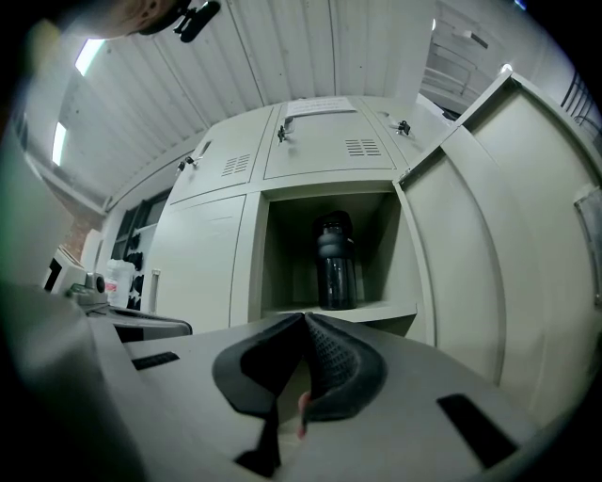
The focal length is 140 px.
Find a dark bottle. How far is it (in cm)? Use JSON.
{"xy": [336, 261], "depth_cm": 27.6}
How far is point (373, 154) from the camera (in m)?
0.26
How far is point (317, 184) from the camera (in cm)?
24.8
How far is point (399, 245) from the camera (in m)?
0.27
